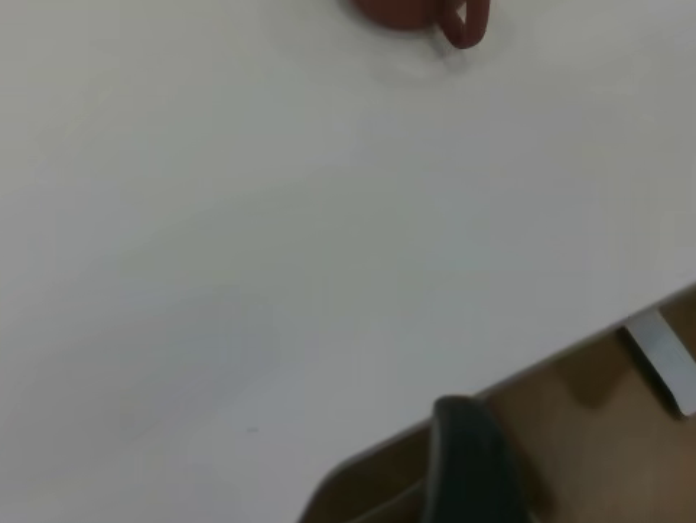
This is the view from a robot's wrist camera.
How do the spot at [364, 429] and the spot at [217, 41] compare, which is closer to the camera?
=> spot at [364, 429]
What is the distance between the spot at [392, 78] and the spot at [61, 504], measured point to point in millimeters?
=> 321
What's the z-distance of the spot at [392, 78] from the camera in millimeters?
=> 569
